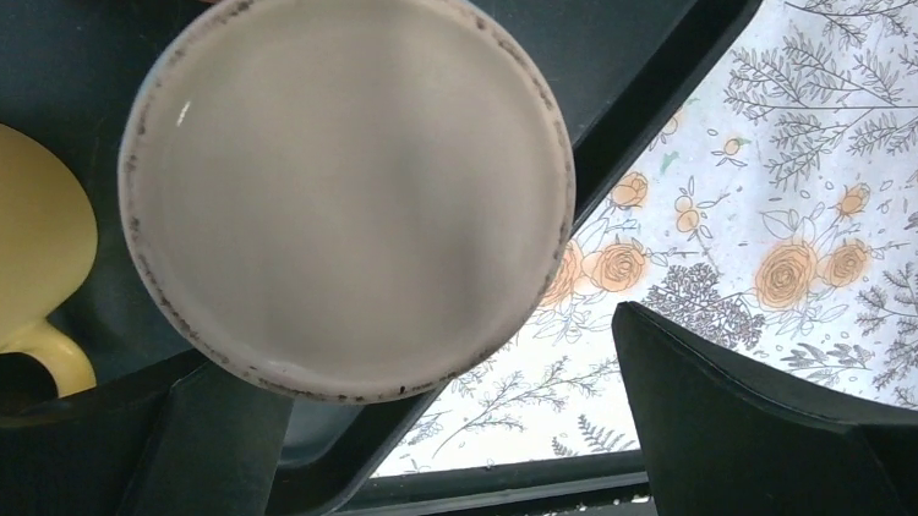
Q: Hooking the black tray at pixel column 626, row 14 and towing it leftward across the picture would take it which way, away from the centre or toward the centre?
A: toward the centre
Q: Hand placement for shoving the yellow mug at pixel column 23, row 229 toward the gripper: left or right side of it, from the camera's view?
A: left
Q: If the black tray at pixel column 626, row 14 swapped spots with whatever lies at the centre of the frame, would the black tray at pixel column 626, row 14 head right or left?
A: left
